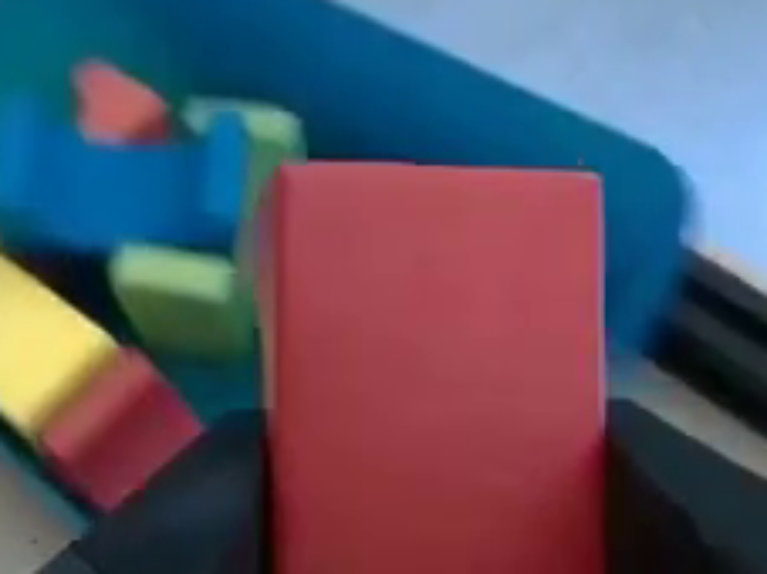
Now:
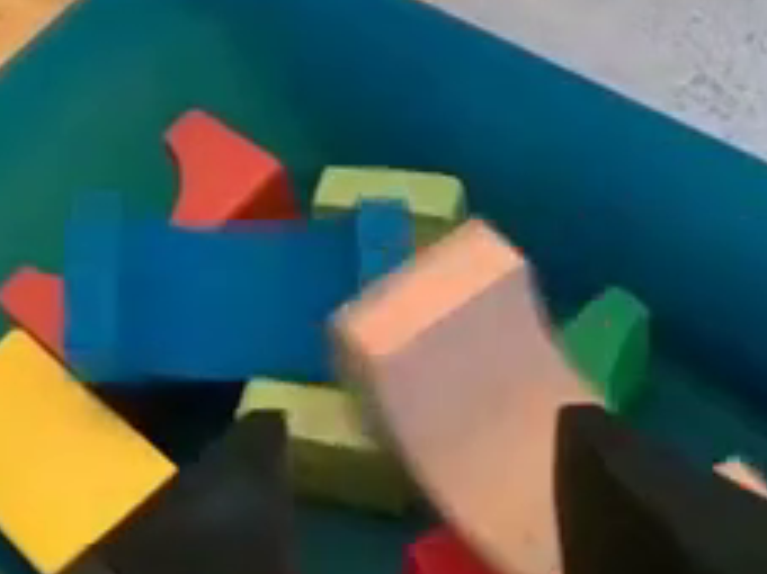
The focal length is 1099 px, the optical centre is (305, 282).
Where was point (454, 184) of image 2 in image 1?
[291, 118]
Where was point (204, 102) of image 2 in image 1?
[103, 53]
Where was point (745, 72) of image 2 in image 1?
[648, 123]
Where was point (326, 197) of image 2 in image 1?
[193, 123]
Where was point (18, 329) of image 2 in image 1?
out of view
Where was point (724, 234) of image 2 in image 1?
[466, 138]
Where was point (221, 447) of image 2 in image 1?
on the gripper
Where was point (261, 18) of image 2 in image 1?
out of view
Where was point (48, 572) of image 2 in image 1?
out of view
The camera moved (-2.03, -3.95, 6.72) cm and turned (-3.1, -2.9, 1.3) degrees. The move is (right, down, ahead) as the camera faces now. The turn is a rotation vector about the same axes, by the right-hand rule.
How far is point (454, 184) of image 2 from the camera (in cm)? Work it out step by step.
Same point in image 1: (291, 118)
Lens distortion: small
With the camera's turn undone = (291, 118) rotated by (3.1, 2.9, -1.3) degrees = (342, 56)
Shift in y = 56 − 184 = -128 px
Pixels from centre = 56 − 282 = -226 px
Depth = (focal length × move down − pixels from centre × move ahead) / shift = (1099 × (-3.95) − (-226) × 6.72) / (-128) = (-4341.05 − (-1518.72)) / (-128) = -2822.33 / (-128) = 22.0 cm
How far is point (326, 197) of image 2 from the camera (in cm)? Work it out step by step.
Same point in image 1: (193, 123)
Lens distortion: small
With the camera's turn undone = (193, 123) rotated by (3.1, 2.9, -1.3) degrees = (244, 64)
Shift in y = 64 − 197 = -133 px
Pixels from centre = 64 − 282 = -218 px
Depth = (focal length × move down − pixels from centre × move ahead) / shift = (1099 × (-3.95) − (-218) × 6.72) / (-133) = (-4341.05 − (-1464.96)) / (-133) = -2876.09 / (-133) = 21.6 cm
